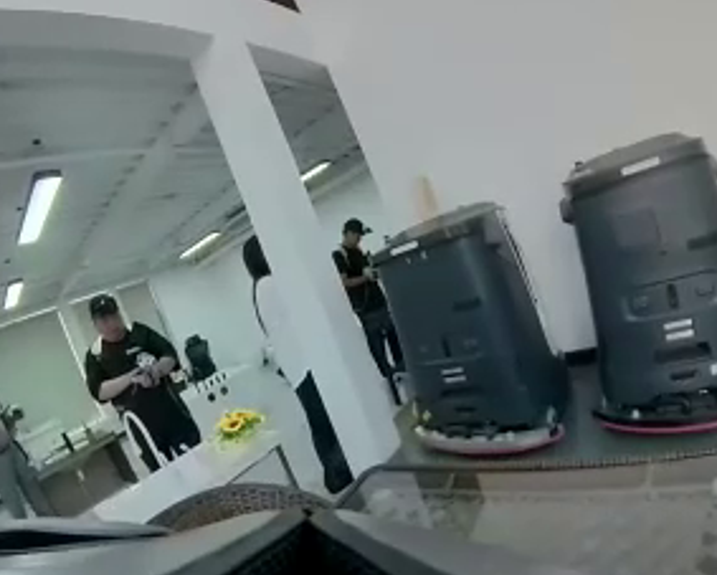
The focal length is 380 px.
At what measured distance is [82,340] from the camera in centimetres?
421.8

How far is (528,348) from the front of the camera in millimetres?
1490

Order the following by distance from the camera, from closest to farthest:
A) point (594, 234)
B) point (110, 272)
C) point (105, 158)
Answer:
point (594, 234) < point (105, 158) < point (110, 272)

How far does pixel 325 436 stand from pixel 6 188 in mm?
2804

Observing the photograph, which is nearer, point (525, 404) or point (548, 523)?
point (548, 523)

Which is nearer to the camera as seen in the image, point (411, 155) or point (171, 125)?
point (411, 155)

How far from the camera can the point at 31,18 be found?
96.8 centimetres

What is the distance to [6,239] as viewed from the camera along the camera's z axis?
2613 millimetres

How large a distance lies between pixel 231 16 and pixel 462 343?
2.00 meters

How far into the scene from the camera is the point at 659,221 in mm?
1094

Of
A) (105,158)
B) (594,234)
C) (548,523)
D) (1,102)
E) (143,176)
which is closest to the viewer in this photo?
(548,523)

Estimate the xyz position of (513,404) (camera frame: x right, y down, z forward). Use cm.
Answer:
(62.8, 45.8, 146.2)

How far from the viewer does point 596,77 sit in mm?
1607

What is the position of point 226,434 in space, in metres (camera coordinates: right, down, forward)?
(-0.475, 0.536, 1.275)

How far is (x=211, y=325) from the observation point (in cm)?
542.3

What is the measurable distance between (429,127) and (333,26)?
37.06 inches

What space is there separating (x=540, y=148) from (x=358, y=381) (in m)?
1.47

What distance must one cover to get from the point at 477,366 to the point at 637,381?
602mm

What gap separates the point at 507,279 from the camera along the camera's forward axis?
4.865 feet

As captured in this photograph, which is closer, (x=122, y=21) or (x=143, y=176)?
(x=122, y=21)

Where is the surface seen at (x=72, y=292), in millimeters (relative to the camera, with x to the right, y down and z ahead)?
(-3657, 11, 4124)

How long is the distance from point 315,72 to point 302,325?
5.653 feet

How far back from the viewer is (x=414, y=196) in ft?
5.80
